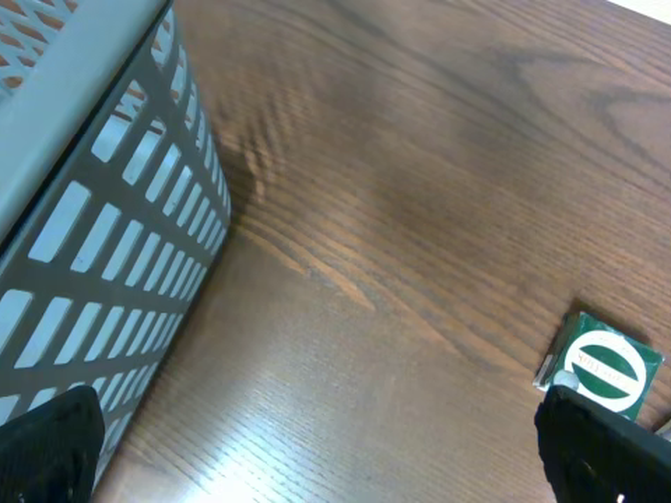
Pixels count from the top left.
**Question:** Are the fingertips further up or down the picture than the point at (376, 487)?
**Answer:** In the picture, the fingertips appear further up.

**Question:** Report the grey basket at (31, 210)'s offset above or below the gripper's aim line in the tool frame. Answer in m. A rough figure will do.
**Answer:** Shift 0.03 meters up.

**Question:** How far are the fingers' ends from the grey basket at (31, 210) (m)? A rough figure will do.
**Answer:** Looks like 0.08 meters.

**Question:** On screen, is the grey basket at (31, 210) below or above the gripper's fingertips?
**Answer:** The grey basket at (31, 210) appears above the gripper's fingertips in the image.

